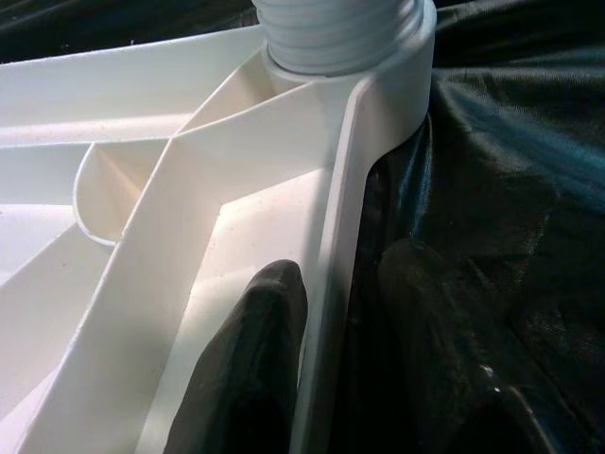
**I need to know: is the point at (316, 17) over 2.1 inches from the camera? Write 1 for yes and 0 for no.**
1

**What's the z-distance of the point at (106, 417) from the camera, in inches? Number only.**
4.0

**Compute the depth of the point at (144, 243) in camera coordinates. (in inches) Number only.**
4.9

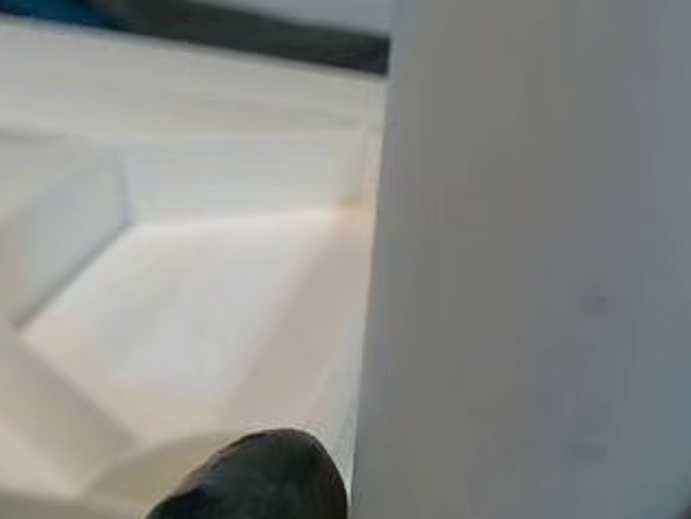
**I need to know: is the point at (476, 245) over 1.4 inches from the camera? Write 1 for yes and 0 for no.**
1

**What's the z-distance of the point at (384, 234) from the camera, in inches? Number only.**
3.1

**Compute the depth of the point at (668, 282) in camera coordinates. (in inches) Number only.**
2.5

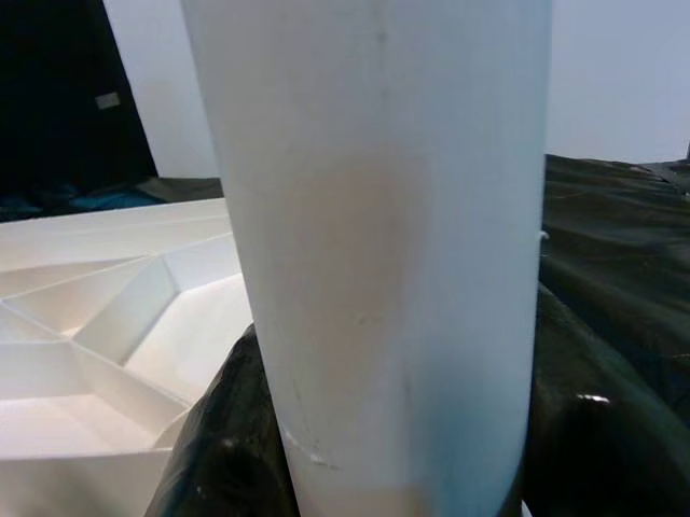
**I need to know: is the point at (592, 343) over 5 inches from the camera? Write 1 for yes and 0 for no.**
0

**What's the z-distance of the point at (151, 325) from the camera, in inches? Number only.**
10.2

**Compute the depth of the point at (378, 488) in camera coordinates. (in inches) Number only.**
2.2

